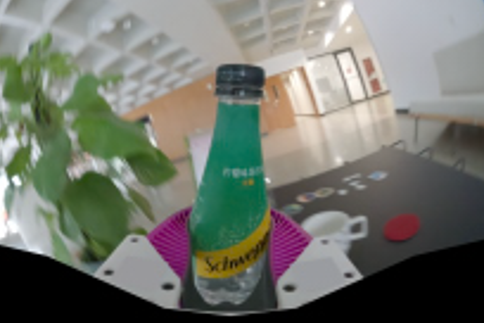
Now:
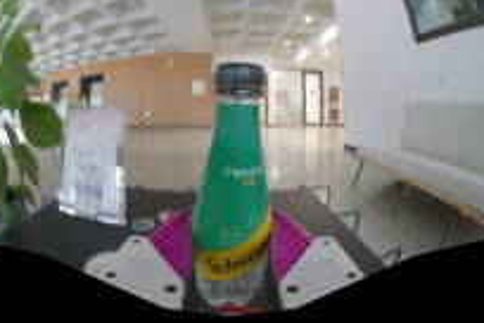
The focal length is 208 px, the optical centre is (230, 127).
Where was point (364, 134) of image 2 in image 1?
[409, 94]
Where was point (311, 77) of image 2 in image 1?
[343, 56]
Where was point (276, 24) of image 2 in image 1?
[296, 18]
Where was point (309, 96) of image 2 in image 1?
[347, 75]
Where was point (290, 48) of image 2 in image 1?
[315, 36]
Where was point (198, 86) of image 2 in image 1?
hidden
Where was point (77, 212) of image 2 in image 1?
hidden
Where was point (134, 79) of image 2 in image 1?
[180, 111]
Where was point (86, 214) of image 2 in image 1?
hidden
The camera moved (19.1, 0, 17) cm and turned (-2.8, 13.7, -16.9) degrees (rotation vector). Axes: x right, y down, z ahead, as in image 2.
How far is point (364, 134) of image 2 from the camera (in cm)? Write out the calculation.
Match in image 1: (409, 94)
Lens distortion: too large to triangulate
Depth ≈ 267.8 cm
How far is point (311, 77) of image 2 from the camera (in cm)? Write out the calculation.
Match in image 1: (343, 56)
Lens distortion: too large to triangulate
Depth ≈ 639.1 cm
